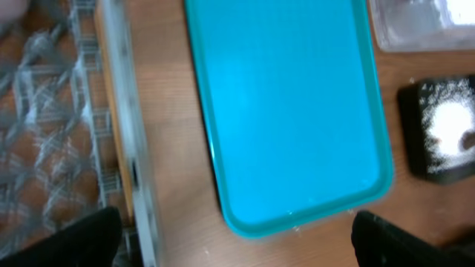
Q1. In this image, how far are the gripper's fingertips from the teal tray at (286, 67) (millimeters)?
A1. 312

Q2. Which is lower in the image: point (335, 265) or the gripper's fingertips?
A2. point (335, 265)

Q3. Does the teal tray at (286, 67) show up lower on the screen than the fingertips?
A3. no

